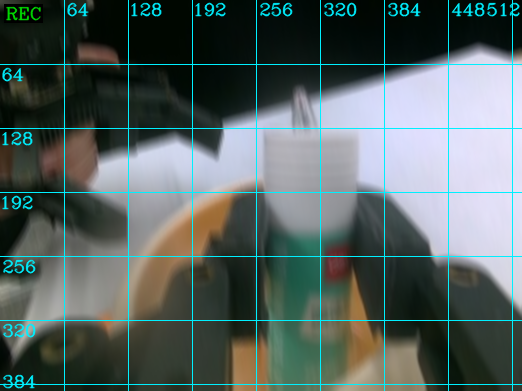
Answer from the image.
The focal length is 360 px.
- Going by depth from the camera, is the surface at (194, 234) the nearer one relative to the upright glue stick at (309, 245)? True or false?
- False
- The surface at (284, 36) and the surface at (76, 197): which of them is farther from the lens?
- The surface at (284, 36)
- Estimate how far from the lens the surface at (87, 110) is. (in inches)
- ~8.5 inches
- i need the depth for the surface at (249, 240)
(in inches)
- ~2.9 inches
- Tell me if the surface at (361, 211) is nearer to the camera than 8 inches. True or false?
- True
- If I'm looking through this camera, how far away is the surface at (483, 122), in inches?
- ~11.9 inches
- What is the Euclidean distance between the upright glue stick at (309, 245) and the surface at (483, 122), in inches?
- ~11.5 inches
